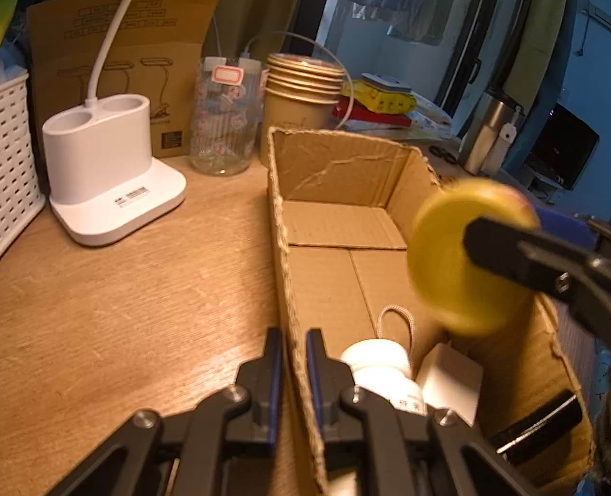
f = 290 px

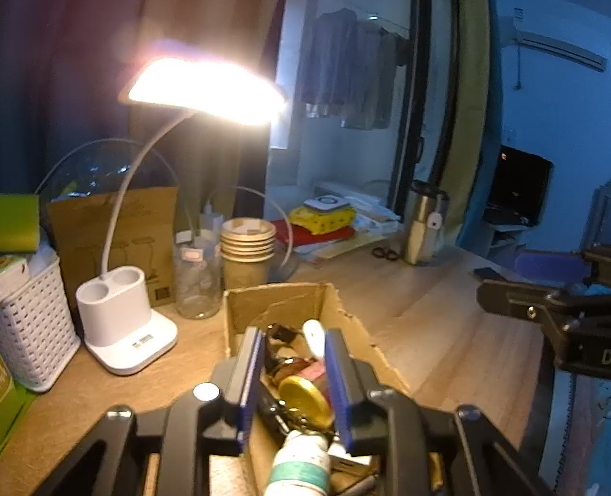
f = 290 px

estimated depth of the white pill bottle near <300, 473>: 14.5 centimeters
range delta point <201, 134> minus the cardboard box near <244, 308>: 12.0 centimeters
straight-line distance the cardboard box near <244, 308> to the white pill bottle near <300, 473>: 20.9 centimeters
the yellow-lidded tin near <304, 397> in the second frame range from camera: 21.1 centimeters
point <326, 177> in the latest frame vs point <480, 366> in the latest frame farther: point <326, 177> in the latest frame
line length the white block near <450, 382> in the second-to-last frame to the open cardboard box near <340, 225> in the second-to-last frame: 14.7 centimeters
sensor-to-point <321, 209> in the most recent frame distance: 57.8 centimeters
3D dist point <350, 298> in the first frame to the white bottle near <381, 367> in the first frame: 7.2 centimeters
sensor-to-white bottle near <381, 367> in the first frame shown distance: 11.3 centimeters
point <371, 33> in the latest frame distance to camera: 140.5 centimeters
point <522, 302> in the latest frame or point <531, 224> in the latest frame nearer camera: point <522, 302> in the latest frame
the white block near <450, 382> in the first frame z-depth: 12.3 centimeters
